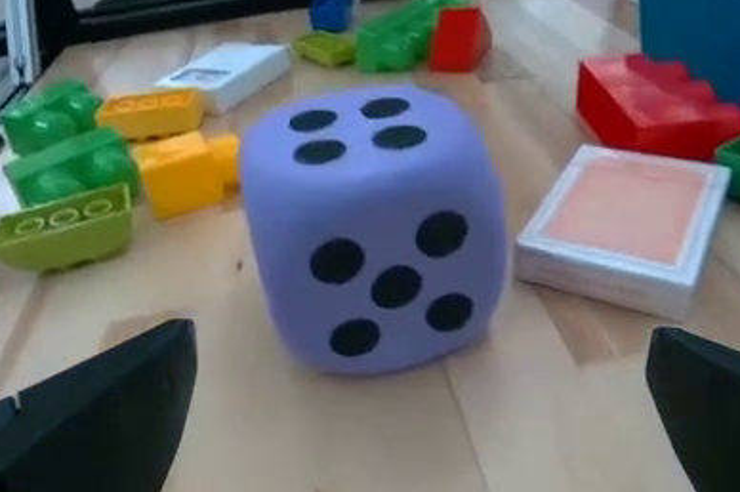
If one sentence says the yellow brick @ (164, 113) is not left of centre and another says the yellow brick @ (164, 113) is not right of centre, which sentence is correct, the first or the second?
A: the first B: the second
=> B
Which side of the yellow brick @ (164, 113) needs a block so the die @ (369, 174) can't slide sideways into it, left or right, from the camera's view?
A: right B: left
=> A
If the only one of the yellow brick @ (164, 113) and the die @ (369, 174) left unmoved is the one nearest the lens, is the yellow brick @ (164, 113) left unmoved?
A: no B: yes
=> A
